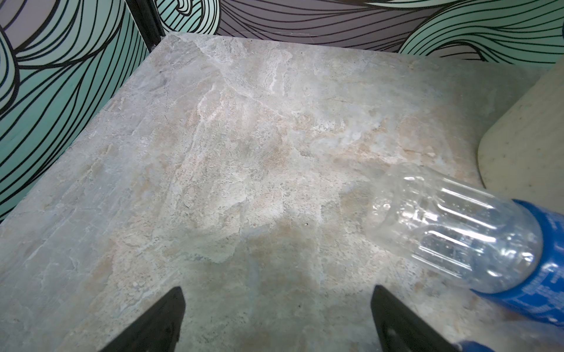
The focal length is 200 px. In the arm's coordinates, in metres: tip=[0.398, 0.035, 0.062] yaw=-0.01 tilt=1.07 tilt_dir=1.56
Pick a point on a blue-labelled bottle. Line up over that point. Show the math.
Blue-labelled bottle: pixel (490, 241)
Where the gripper would land: (275, 306)
Error right in the picture ≈ 0.124 m
Error up in the picture ≈ 0.025 m
Picture right, in the arm's axes = (cos(yaw), sin(yaw)) = (cos(-0.01), sin(-0.01)) = (1.000, -0.010)
Picture up, in the arm's axes = (-sin(yaw), cos(yaw)) = (0.010, 1.000)
Move = error right × picture right + error up × picture up = 0.124 × (1.000, -0.010) + 0.025 × (0.010, 1.000) = (0.124, 0.024) m
Target = tip + move = (0.398, 0.035) + (0.124, 0.024) = (0.522, 0.059) m
Distance to move = √(0.124² + 0.024²) = 0.126 m
Lined up before moving (within 0.02 m)? 0.126 ≥ 0.02, so no
